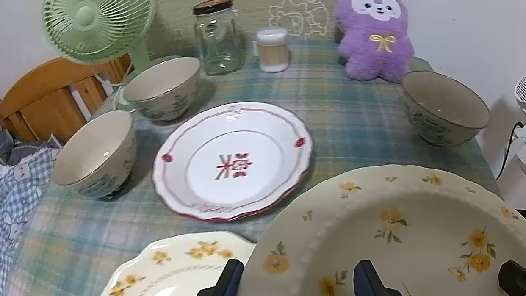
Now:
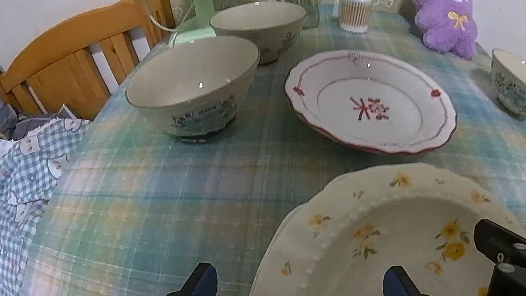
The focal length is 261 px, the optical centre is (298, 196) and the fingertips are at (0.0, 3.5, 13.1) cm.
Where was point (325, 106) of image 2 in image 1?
[194, 167]
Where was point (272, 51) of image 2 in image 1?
[167, 112]
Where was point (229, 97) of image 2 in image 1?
[105, 175]
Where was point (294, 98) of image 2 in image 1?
[157, 168]
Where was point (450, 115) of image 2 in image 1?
[300, 168]
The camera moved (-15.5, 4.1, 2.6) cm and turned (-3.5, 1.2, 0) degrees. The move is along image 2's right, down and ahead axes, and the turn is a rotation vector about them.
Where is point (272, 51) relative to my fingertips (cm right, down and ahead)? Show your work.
Match in image 1: (167, 112)
Lens distortion: too large to triangulate
Estimated depth ≈ 27.7 cm
Right of the camera ≈ -3.2 cm
Down from the camera ≈ -17.5 cm
Offset = (right, down, depth) − fingertips = (-3.2, -17.5, 27.7) − (0.0, 3.5, 13.1) = (-3.2, -21.0, 14.6) cm
Is that point where the fingertips would close? no
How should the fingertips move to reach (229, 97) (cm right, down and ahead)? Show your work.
Match in image 1: (105, 175)
Lens distortion: too large to triangulate
Estimated depth ≈ 18.4 cm
Right of the camera ≈ -5.3 cm
Down from the camera ≈ -7.6 cm
Offset = (right, down, depth) − fingertips = (-5.3, -7.6, 18.4) − (0.0, 3.5, 13.1) = (-5.3, -11.1, 5.3) cm
Is that point where the fingertips would close? no
